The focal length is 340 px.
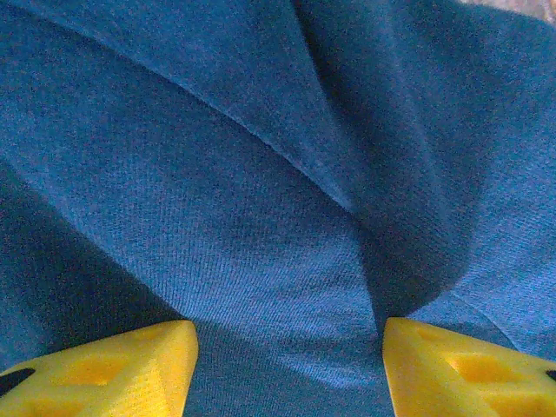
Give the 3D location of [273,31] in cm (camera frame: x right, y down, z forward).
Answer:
(-0.2, -3.6, 6.8)

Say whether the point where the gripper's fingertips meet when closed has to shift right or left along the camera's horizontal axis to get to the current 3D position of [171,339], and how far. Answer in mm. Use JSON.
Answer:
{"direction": "left", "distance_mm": 27}

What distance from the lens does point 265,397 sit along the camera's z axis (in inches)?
3.65

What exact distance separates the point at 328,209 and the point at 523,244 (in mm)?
53

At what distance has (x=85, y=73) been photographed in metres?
0.067

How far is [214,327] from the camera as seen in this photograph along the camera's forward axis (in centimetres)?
8.5

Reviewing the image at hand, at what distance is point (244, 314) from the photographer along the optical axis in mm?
83

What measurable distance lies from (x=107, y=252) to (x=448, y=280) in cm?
8.3

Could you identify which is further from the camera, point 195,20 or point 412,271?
point 412,271

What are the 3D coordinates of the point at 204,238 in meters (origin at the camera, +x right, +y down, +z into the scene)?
(-0.018, 0.007, 0.078)

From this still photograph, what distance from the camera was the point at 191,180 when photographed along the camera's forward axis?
0.075 metres

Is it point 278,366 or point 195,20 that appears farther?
point 278,366

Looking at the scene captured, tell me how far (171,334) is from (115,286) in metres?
0.018

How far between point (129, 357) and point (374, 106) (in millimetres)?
74

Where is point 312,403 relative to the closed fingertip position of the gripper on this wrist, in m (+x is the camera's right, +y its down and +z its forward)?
(0.007, 0.020, 0.003)

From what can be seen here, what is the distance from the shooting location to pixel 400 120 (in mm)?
75

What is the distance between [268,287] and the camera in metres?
0.081

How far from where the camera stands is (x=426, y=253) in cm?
8.3

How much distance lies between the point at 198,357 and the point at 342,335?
3.8 cm

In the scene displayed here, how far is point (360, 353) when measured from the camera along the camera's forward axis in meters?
0.092

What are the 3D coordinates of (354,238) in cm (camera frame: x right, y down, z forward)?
(1.8, 0.7, 8.3)

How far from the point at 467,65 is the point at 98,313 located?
10.5cm

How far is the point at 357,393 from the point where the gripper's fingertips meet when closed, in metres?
0.027

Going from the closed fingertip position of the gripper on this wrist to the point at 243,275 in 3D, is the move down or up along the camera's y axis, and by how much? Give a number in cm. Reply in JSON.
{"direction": "up", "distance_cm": 1.9}
